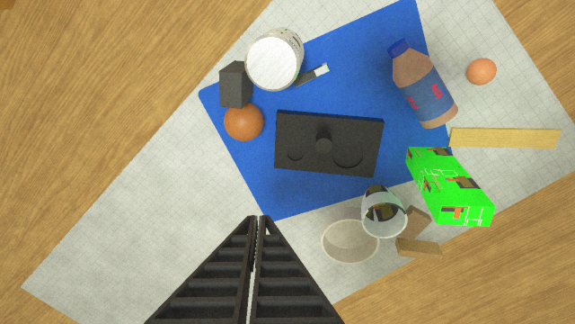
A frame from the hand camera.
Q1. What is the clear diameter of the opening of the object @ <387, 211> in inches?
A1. 2.7 inches.

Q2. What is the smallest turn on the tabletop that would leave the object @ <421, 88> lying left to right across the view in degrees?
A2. 52 deg.

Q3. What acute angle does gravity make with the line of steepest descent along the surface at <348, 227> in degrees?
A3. 90 deg.

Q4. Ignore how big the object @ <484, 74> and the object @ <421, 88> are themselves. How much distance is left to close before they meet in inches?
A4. 1.3 inches.

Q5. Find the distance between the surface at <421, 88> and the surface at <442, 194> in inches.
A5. 6.1 inches.

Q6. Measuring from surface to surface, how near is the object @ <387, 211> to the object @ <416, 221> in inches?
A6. 1.5 inches.

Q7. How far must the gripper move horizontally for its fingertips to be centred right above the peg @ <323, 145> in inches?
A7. 4.7 inches.

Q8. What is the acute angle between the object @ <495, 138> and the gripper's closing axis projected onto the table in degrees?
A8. 1 deg.

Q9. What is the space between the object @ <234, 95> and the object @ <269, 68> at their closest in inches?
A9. 0.4 inches.

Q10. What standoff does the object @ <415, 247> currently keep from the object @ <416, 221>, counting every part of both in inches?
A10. 0.3 inches.

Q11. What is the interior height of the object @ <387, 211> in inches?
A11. 3.2 inches.

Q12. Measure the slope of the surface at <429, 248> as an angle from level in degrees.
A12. 89 deg.

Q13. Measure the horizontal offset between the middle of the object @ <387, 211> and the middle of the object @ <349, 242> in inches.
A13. 3.9 inches.

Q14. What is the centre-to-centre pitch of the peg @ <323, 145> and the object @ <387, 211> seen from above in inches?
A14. 6.5 inches.

